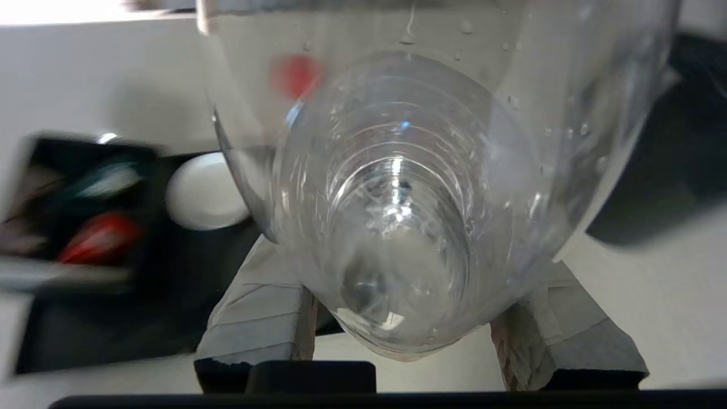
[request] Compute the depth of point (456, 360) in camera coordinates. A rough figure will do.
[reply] approximately 372 mm
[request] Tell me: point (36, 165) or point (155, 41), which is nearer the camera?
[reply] point (36, 165)
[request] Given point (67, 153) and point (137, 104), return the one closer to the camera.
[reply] point (67, 153)
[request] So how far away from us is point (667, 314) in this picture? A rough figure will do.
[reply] approximately 395 mm
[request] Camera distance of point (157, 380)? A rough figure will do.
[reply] approximately 354 mm
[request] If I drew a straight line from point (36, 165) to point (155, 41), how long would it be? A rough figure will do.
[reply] approximately 276 mm
